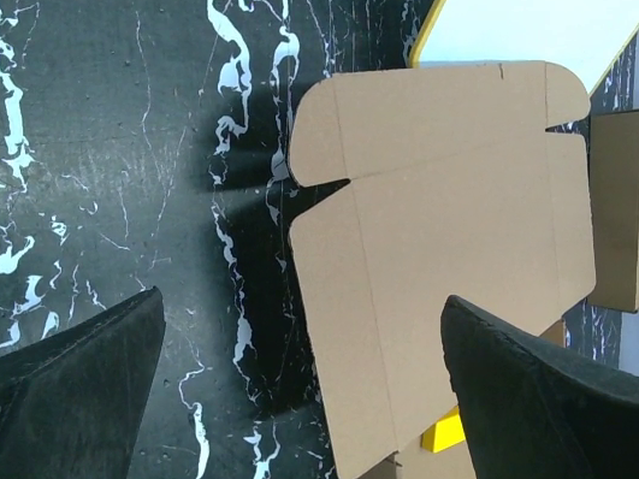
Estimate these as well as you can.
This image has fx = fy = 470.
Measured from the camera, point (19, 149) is 20.5 cm away.
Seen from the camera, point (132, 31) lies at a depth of 23.3 cm.
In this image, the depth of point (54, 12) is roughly 21.0 cm.
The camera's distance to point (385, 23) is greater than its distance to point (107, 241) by 12.1 cm.
